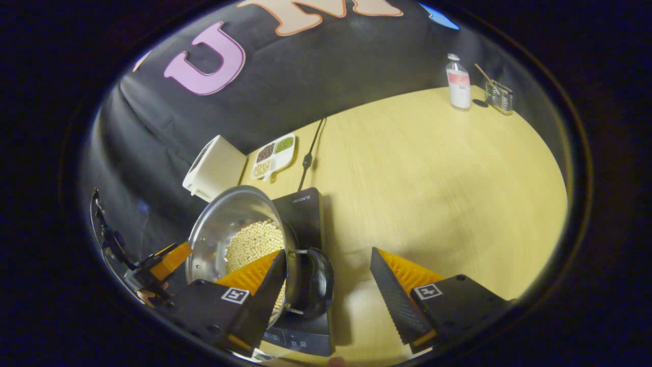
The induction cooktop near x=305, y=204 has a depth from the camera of 26.6 cm.
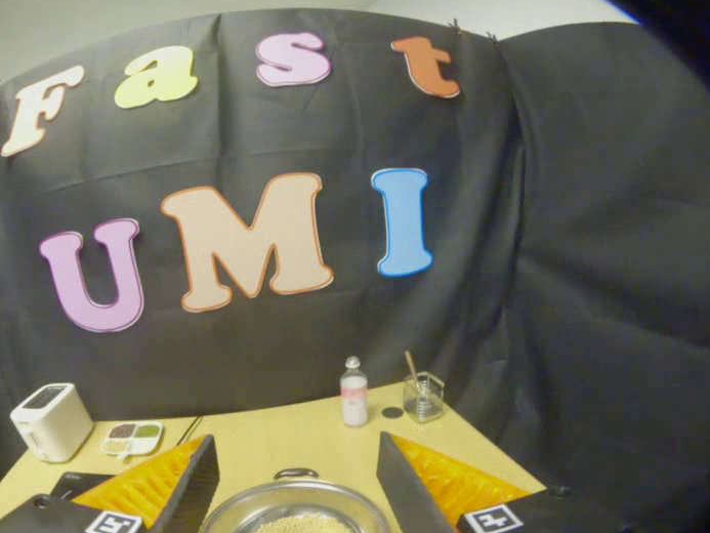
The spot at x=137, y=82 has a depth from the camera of 61.1 cm.
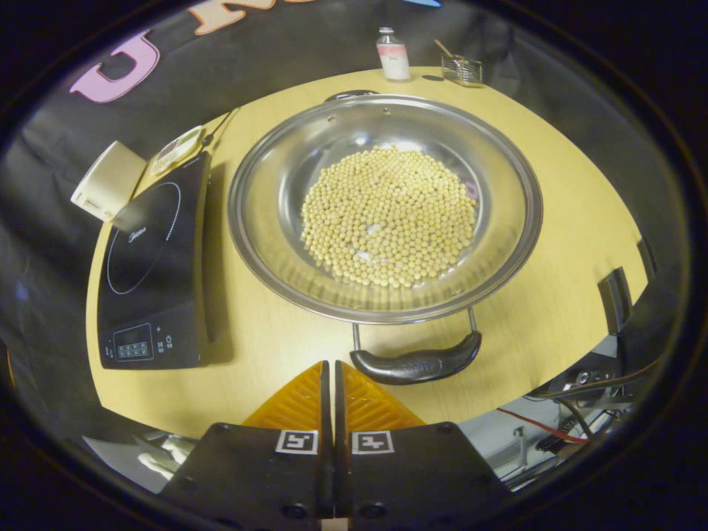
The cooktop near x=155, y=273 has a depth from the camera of 19.9 cm.
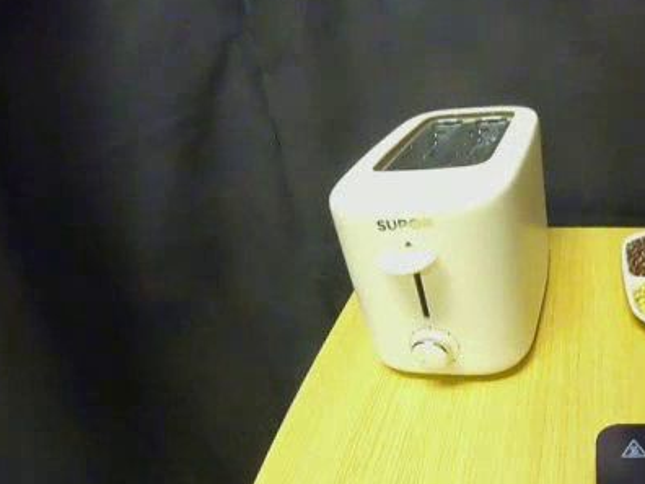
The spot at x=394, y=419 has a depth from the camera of 33.2 cm.
